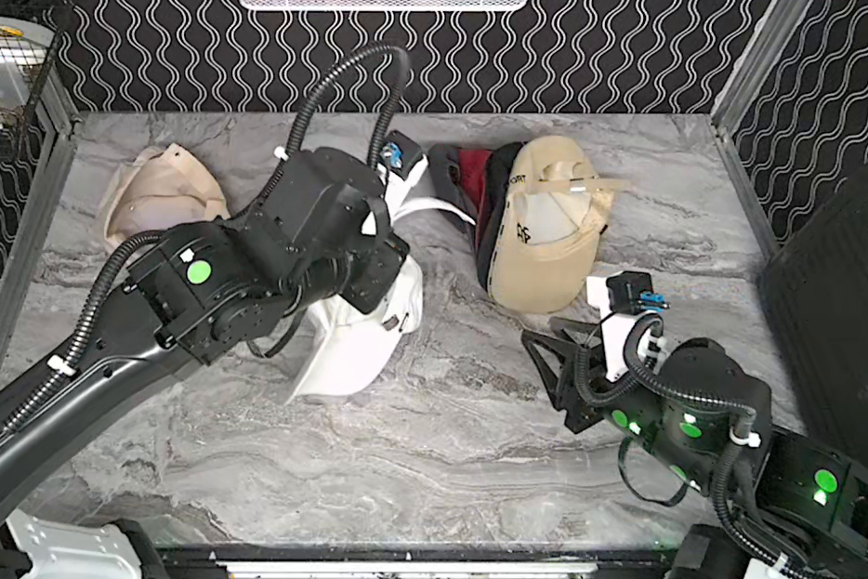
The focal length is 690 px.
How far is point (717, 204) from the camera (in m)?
1.124
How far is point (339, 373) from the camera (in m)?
0.877
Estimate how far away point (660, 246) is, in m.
1.062
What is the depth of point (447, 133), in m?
1.212
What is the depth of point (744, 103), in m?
1.214
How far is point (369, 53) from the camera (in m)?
0.441
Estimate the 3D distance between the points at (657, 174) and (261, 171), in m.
0.667
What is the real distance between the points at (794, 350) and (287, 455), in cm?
66.7
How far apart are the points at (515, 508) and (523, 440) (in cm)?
8.4
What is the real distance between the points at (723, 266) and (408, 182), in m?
0.696
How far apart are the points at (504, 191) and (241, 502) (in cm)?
51.2
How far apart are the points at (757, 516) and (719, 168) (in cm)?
78.7
